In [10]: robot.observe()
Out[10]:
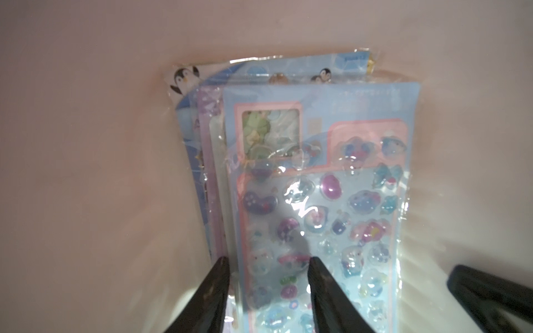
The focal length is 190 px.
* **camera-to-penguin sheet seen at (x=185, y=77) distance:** 9 centimetres
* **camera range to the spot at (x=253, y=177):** 9 centimetres
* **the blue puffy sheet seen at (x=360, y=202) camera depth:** 11 centimetres
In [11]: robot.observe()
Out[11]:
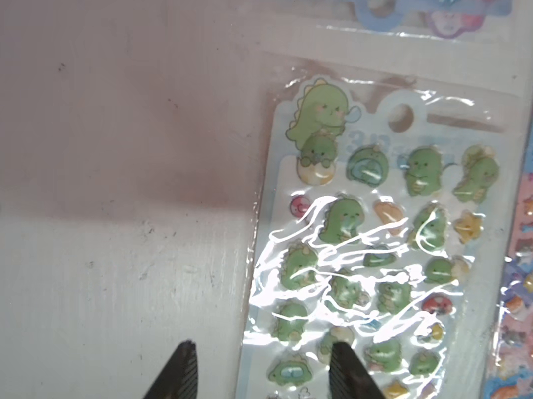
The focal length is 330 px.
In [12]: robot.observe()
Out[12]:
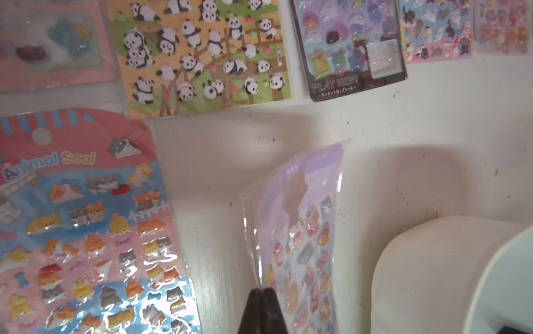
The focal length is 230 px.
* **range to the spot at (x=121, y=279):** 12 centimetres
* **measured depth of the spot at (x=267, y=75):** 15 centimetres
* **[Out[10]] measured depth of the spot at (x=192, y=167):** 10 centimetres
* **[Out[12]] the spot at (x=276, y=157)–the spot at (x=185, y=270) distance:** 9 centimetres
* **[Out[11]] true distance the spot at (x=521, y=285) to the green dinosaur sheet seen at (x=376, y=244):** 7 centimetres
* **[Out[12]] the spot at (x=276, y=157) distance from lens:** 16 centimetres
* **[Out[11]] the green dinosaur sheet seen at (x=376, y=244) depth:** 14 centimetres
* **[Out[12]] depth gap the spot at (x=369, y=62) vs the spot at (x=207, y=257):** 4 centimetres
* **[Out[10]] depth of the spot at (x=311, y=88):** 9 centimetres
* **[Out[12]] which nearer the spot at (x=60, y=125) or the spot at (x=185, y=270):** the spot at (x=60, y=125)
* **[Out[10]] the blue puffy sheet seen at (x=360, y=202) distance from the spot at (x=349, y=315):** 6 centimetres
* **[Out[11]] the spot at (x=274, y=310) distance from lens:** 15 centimetres
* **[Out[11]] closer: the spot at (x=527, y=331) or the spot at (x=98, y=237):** the spot at (x=98, y=237)
